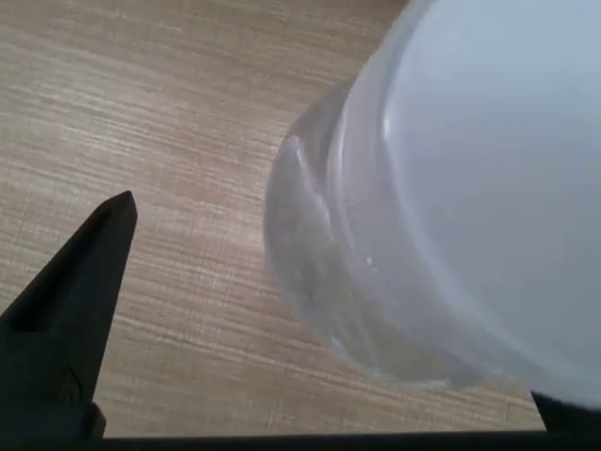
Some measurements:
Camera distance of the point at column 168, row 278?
196 mm
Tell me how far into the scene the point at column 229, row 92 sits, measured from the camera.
212 mm
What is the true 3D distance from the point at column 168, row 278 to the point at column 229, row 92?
101 mm
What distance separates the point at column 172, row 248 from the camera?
198 mm
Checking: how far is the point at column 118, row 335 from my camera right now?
190 mm
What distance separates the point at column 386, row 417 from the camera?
198 mm
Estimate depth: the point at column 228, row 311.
196 mm
